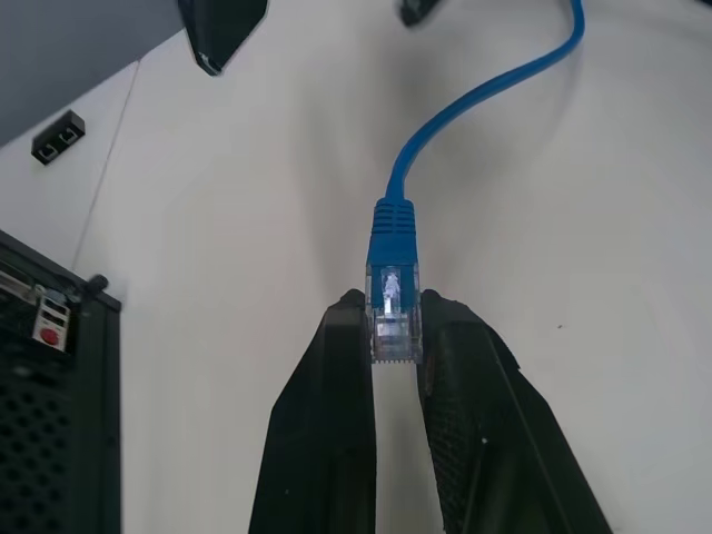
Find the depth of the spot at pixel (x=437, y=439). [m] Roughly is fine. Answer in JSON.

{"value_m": 0.08}

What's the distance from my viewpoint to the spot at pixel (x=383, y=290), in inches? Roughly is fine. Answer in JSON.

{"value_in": 3}

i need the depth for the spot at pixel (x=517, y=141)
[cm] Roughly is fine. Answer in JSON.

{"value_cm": 19}

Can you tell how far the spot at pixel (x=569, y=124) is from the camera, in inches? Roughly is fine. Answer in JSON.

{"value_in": 7}

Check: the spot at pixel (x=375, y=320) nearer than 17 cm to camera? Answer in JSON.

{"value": true}

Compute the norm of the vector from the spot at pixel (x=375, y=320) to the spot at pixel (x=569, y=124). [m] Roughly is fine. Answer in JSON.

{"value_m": 0.14}

